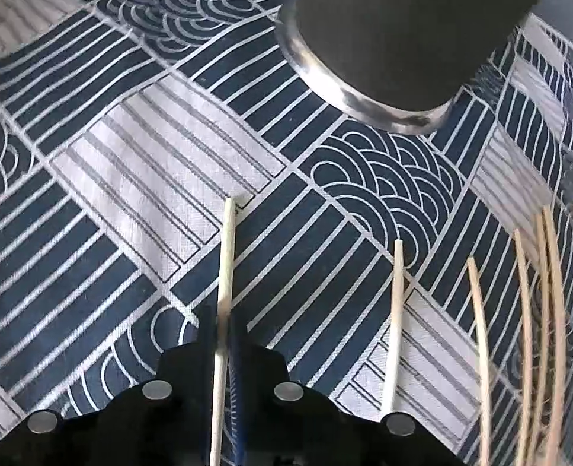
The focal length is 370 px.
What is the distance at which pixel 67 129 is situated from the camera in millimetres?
131

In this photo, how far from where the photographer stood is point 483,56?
14.2cm

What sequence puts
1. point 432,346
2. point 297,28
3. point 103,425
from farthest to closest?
point 297,28 → point 432,346 → point 103,425

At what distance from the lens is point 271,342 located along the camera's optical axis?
131mm

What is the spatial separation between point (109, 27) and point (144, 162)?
3.52 inches

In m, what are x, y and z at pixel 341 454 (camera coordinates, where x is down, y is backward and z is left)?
(0.039, -0.056, -0.011)

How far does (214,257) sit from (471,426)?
15.0 cm

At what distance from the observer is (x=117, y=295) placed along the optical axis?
0.119m

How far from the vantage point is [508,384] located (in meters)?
0.159

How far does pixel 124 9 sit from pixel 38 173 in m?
0.109

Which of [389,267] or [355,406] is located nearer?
[355,406]

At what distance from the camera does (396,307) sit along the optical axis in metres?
0.149

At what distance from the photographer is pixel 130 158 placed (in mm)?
136

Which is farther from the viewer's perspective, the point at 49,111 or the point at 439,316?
the point at 439,316

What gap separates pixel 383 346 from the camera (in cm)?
14.4

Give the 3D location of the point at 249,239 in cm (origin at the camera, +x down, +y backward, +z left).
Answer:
(0.2, -14.1, 1.4)

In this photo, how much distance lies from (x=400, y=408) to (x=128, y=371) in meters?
0.111

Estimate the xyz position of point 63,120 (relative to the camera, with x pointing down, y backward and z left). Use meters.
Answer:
(-0.050, -0.132, 0.095)

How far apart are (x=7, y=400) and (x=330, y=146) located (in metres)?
0.173

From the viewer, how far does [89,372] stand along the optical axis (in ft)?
0.352

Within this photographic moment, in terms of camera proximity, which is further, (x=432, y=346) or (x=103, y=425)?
(x=432, y=346)

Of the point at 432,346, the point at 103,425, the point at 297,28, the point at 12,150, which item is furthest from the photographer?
the point at 297,28

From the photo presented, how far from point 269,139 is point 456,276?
4.38 inches
